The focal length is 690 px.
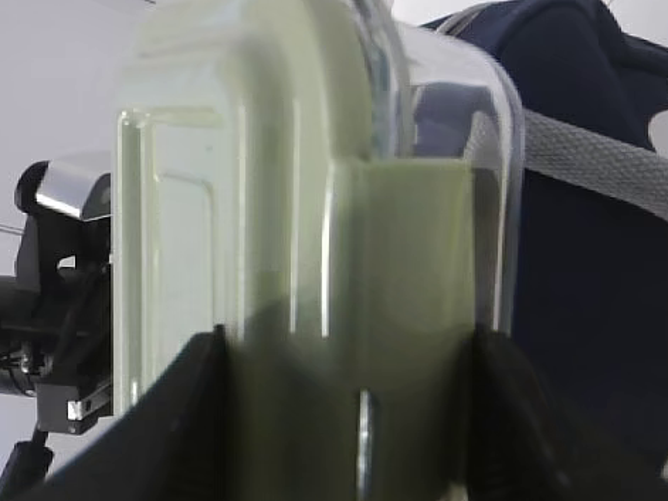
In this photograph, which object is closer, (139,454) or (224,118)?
(139,454)

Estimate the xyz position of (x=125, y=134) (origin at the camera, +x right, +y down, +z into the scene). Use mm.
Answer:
(-45, -25, 151)

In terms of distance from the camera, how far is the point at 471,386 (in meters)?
0.106

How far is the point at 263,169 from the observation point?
10.0 centimetres

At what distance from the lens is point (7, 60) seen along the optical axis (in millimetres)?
1095

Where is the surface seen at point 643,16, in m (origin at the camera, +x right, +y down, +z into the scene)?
(0.197, -0.149, 0.437)

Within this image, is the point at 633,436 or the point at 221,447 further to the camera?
the point at 633,436

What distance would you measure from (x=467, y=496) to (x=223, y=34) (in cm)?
8.3

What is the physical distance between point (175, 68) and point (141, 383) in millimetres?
69

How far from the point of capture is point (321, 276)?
0.309 feet

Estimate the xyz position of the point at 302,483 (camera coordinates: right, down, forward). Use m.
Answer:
(-0.004, 0.033, 0.099)

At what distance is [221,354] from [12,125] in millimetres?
1119

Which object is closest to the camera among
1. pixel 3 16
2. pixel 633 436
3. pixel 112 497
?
pixel 112 497

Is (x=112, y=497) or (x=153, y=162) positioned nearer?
(x=112, y=497)

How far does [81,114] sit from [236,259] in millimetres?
1114

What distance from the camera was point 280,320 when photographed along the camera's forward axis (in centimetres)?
9.9

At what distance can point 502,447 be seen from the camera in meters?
0.092

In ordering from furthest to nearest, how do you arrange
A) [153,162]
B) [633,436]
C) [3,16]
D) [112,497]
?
[3,16] → [633,436] → [153,162] → [112,497]

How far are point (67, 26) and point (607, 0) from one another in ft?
3.012

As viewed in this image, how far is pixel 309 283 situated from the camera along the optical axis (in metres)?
0.096

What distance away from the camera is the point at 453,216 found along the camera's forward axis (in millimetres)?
97

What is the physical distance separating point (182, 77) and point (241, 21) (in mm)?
20

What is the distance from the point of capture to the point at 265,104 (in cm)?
10.0
